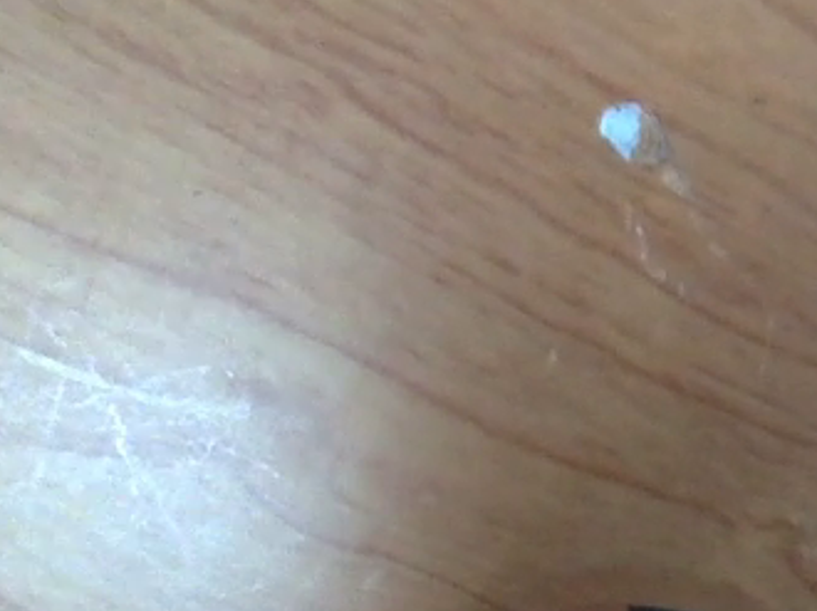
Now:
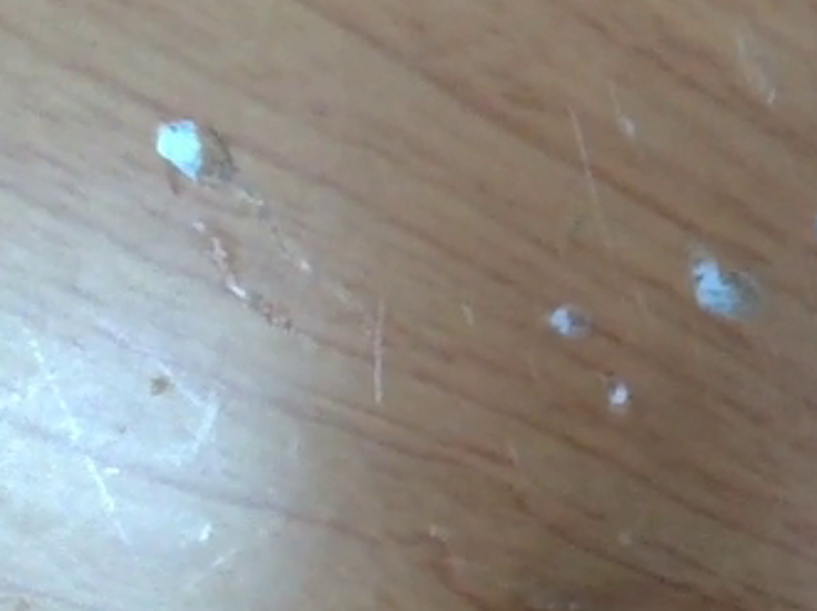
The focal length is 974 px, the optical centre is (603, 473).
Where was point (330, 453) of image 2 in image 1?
[706, 433]
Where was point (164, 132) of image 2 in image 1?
[609, 112]
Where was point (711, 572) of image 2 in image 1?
out of view
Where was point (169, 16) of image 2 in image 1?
[635, 4]
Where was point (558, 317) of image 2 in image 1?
out of view
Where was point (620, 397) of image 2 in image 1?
out of view
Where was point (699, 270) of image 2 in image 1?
out of view
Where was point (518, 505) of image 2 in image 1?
out of view
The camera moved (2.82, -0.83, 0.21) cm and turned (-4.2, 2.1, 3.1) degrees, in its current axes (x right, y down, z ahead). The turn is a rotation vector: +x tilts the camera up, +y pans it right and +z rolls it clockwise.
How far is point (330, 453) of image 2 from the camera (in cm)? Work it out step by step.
Match in image 1: (706, 433)
Lens distortion: small
With the camera's turn undone = (706, 433) rotated by (4.2, -2.1, -3.1) degrees = (666, 357)
Disparity in x = 666 - 330 = 336 px
Pixels from centre = 666 - 603 = 63 px
Depth = (focal length * move right - pixels from centre * move ahead) / disparity = (974 * 2.82 - 63 * 0.21) / 336 = (2746.68 - 13.23) / 336 = 2733.45 / 336 = 8.1 cm
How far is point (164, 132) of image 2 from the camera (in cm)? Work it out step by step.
Match in image 1: (609, 112)
Lens distortion: small
With the camera's turn undone = (609, 112) rotated by (4.2, -2.1, -3.1) degrees = (551, 29)
Disparity in x = 551 - 164 = 387 px
Pixels from centre = 551 - 603 = -52 px
Depth = (focal length * move right - pixels from centre * move ahead) / disparity = (974 * 2.82 - (-52) * 0.21) / 387 = (2746.68 - (-10.92)) / 387 = 2757.6 / 387 = 7.1 cm
